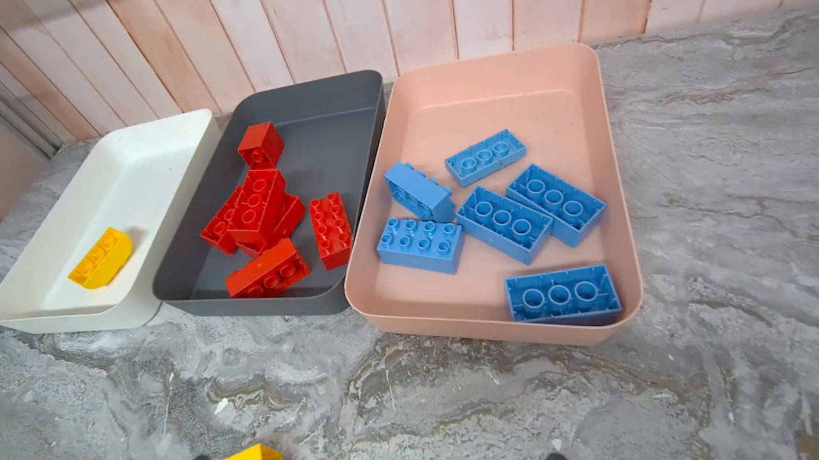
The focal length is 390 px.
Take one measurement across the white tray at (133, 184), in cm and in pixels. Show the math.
True size ≈ 28.4 cm
Opposite edges: (54, 332), (206, 110)
Apparent size = √((206 - 54)² + (332 - 110)²) = 269 px
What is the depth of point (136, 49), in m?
0.543
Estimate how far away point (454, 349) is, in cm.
27.6
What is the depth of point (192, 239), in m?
0.387
